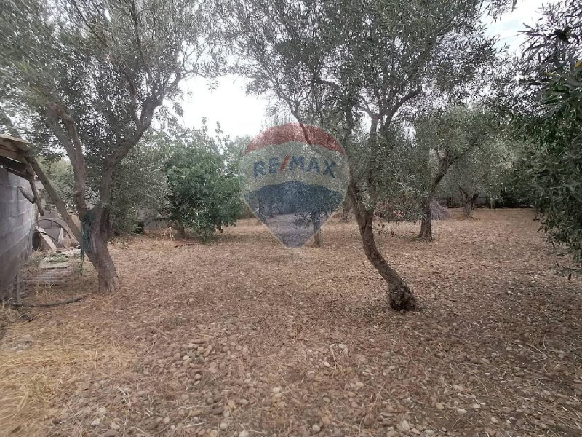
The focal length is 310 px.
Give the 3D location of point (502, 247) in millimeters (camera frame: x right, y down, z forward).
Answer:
(6424, 896, 9352)

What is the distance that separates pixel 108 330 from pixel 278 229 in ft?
30.5

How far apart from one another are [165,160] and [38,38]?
803 cm

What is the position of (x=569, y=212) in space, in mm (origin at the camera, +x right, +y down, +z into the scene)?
(2565, -57, 2836)

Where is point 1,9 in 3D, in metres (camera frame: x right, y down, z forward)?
(-3.69, -2.66, 3.91)

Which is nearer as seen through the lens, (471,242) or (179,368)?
(179,368)

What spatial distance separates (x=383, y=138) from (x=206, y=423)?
3.82m

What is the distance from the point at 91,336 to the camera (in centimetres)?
421

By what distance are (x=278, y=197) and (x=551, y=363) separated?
9.16 metres

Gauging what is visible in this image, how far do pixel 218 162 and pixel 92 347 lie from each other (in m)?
9.60

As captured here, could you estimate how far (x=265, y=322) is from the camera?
181 inches

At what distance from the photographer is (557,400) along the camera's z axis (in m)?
2.79

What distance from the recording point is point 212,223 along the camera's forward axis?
12297mm

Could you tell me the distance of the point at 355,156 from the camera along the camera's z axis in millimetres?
4184

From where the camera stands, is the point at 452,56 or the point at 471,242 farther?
the point at 471,242

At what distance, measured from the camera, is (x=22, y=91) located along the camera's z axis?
13.9ft

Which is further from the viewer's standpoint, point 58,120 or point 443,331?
point 58,120

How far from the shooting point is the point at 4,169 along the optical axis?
6730 mm

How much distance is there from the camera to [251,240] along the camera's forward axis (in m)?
12.3

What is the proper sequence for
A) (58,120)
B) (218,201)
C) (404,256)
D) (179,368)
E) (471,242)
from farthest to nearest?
(218,201) → (471,242) → (404,256) → (58,120) → (179,368)

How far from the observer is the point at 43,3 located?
4.18 metres

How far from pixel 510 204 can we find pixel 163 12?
23.7m

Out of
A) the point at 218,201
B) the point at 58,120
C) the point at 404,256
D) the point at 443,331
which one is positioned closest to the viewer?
the point at 443,331
